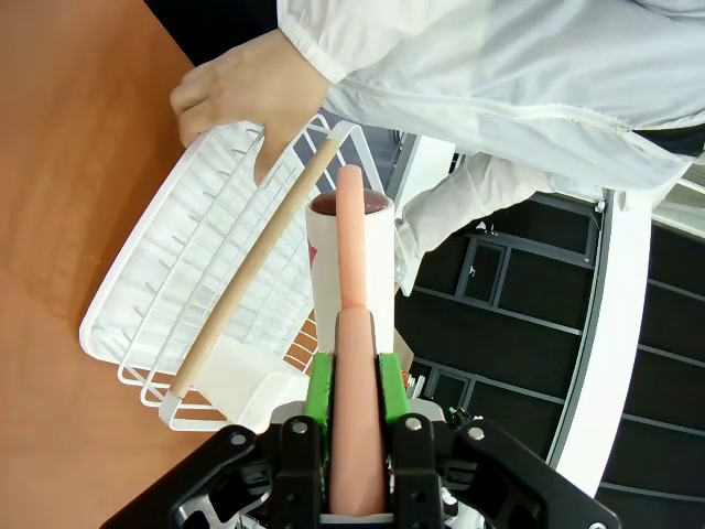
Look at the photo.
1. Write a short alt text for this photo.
Robot gripper holding a pinkish rod near a white basket
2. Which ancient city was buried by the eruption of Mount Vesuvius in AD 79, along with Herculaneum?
Pompeii
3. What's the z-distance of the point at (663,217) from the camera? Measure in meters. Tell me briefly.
The camera depth at the point at (663,217) is 4.40 m.
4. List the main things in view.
Gripper, pinkish rod, white wire basket, white cylinder, person in white, brown surface
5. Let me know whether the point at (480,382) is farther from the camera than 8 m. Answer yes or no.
No
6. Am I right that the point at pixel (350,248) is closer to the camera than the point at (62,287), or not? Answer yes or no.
Yes
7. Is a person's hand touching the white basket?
Yes, a hand is resting on the basket.
